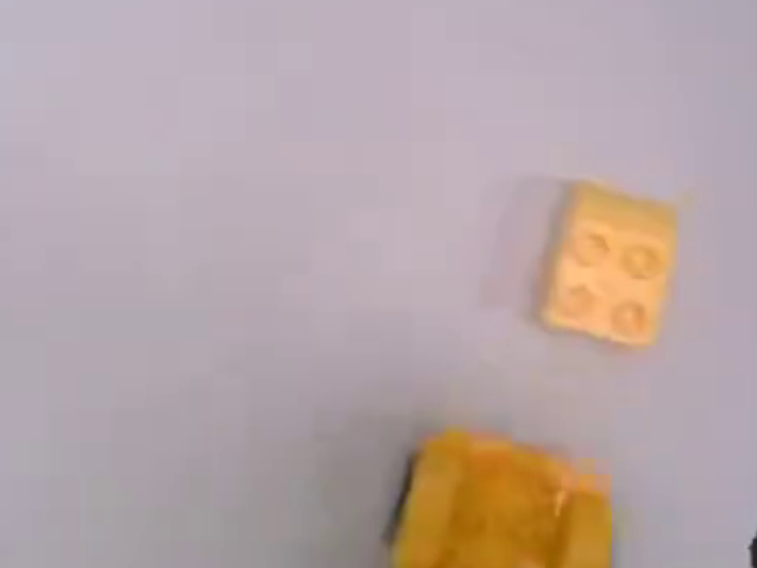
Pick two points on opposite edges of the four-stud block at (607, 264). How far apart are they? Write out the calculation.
Real size ≈ 4.2 cm
Opposite edges: (592, 335), (623, 192)
Size in the image = √((623 - 592)² + (335 - 192)²) = 146 px
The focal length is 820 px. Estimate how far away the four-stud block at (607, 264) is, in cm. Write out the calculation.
Depth = focal length · real size / size in the image = 820 · 4.2 / 146 = 23.6 cm
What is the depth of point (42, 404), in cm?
24.3
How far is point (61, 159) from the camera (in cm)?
25.3
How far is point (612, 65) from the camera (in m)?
0.249
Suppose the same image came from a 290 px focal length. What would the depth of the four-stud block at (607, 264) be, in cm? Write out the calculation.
Depth = focal length · real size / size in the image = 290 · 4.2 / 146 = 8.3 cm
